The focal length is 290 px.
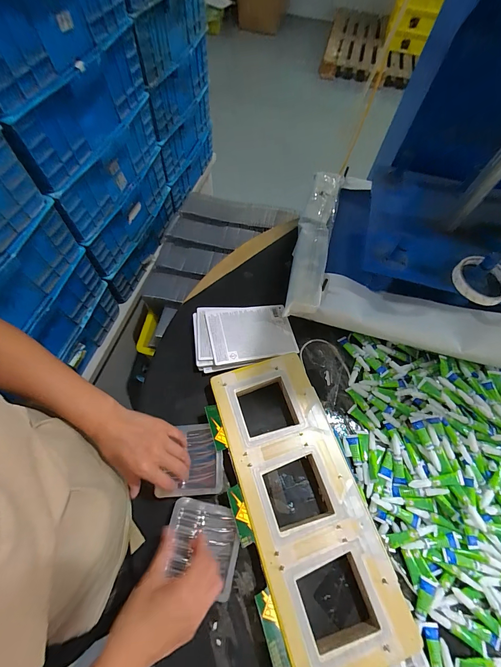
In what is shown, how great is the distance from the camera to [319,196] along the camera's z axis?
0.671 m

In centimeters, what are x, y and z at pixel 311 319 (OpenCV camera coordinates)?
(11.7, -2.8, 56.7)

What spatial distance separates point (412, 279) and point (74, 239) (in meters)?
0.642

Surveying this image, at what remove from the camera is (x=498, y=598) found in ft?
1.346

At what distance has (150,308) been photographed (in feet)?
2.625

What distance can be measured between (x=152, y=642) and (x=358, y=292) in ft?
1.785

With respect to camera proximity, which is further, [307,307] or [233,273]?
[233,273]

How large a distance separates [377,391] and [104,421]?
0.447 m

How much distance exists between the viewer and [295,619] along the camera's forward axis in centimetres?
38.0

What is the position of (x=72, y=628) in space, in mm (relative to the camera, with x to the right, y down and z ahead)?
(-205, 340, 338)

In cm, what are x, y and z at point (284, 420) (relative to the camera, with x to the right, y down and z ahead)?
(6.1, 15.2, 51.6)

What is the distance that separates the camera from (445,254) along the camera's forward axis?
0.512m

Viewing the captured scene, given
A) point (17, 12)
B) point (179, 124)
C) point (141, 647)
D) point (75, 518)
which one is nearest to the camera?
point (141, 647)

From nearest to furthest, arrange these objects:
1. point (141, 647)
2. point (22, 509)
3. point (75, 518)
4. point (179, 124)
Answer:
point (22, 509), point (141, 647), point (75, 518), point (179, 124)

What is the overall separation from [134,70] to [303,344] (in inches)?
25.45

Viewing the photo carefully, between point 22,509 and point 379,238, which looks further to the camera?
point 379,238

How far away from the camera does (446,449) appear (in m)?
0.477

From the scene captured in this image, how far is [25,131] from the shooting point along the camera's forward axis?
0.432m

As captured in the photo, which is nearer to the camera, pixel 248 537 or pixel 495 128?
pixel 248 537

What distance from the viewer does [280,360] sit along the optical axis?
53.5 centimetres

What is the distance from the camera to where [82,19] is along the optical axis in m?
0.464

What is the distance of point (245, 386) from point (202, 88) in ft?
3.020

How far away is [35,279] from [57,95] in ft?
0.958
